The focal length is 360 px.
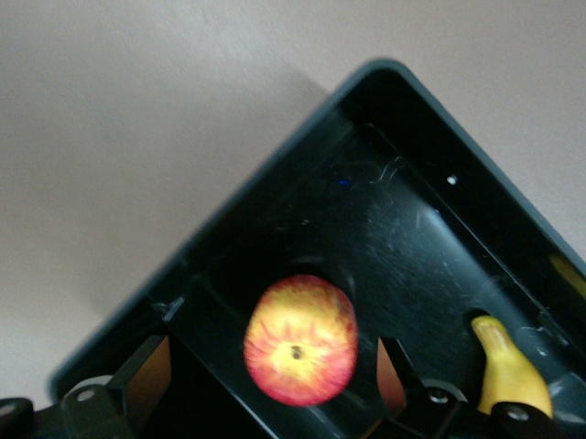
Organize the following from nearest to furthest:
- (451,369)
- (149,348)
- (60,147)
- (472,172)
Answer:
(149,348) → (472,172) → (451,369) → (60,147)

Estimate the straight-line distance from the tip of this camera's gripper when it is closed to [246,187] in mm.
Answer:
79

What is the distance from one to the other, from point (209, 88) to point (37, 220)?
18.0 cm

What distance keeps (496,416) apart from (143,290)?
0.15 metres

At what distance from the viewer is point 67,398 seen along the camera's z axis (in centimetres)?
10.4

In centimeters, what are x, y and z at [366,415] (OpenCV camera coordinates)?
(5.4, 14.7, 26.9)

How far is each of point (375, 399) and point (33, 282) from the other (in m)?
0.30

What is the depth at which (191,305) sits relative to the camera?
276 millimetres

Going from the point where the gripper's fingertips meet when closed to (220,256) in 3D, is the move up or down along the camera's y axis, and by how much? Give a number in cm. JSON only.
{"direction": "up", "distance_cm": 3.8}

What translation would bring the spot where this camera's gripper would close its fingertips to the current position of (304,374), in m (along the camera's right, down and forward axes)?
(0.015, 0.020, 0.029)

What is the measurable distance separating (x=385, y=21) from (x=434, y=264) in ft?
0.54

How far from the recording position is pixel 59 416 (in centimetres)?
10.1

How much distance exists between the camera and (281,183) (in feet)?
0.77

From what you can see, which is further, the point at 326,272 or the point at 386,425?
the point at 326,272

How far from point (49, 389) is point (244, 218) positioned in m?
0.14

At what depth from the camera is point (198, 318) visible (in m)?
0.28

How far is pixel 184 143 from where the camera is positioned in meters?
0.26

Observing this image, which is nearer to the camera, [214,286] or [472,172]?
[472,172]

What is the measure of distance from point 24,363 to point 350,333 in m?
0.30

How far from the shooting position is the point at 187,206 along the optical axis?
0.874ft

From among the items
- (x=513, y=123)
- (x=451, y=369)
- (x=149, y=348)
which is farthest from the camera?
(x=451, y=369)

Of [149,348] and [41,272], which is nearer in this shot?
[149,348]

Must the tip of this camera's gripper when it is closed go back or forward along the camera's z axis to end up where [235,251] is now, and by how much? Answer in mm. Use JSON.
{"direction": "forward", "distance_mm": 99}

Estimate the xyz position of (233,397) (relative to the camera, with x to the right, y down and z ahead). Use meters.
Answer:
(-0.050, 0.139, 0.282)

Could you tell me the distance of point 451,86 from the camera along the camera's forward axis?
0.23m

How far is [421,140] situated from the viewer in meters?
0.18

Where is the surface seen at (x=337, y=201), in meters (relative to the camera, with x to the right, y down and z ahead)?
(0.029, -0.015, 0.248)
